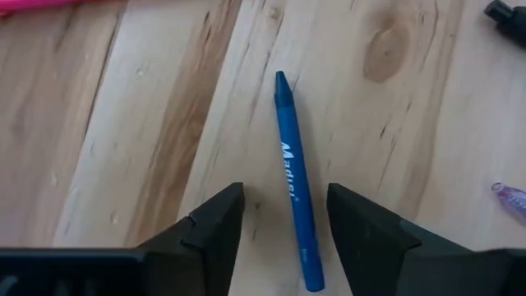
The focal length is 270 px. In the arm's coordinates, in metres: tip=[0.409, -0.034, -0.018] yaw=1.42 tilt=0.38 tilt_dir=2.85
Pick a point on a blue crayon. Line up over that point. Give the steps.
Blue crayon: at (297, 185)
Where the gripper would land: (289, 196)
Offset right in the picture ≈ 0.001 m
Offset up in the picture ≈ 0.006 m
Picture right, in the arm's axes = (cos(yaw), sin(yaw)) = (cos(1.42), sin(1.42)) = (0.150, 0.989)
Picture up, in the arm's axes = (-sin(yaw), cos(yaw)) = (-0.989, 0.150)
Move = offset right × picture right + offset up × picture up = 0.001 × (0.150, 0.989) + 0.006 × (-0.989, 0.150) = (-0.006, 0.002) m
Goal = tip + move = (0.409, -0.034) + (-0.006, 0.002) = (0.403, -0.032) m
Distance to move = √((-0.006)² + 0.002²) = 0.006 m
Lined up before the move (within 0.02 m)? 0.006 < 0.02, so yes
